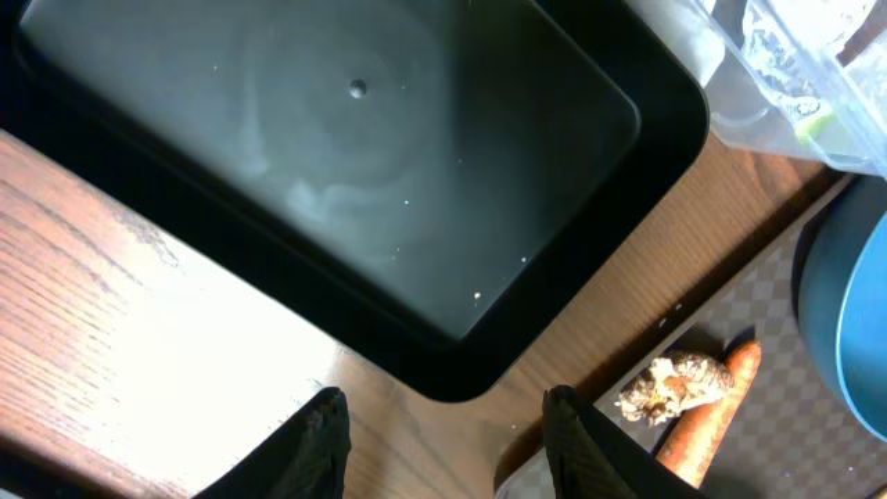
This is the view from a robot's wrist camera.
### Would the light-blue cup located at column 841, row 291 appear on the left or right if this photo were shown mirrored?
left

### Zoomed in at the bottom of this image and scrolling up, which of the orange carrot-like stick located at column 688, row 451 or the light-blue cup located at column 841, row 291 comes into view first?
the orange carrot-like stick

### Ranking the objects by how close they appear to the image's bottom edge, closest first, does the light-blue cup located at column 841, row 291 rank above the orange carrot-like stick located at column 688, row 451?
no

